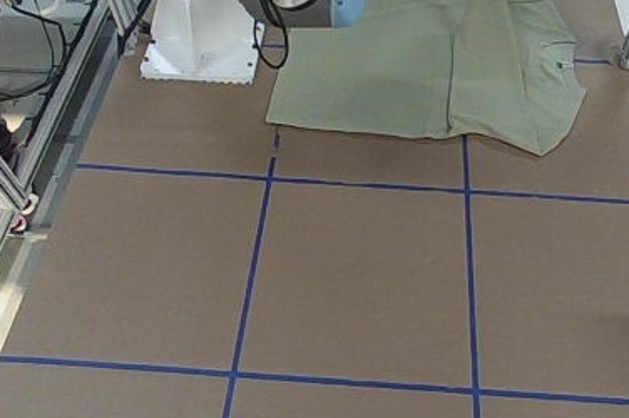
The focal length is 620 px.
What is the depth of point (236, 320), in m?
1.079
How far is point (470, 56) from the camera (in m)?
1.446
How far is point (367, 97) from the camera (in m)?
1.386
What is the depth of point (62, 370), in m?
1.028
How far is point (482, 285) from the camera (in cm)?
111.9
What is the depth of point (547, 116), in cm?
134.9
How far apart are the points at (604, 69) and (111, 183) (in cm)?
112.5
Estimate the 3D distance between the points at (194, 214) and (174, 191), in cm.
7.8
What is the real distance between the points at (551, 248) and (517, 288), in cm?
11.3
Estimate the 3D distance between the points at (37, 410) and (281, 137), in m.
0.673
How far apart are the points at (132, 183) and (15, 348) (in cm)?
37.5
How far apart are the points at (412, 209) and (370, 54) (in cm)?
44.0
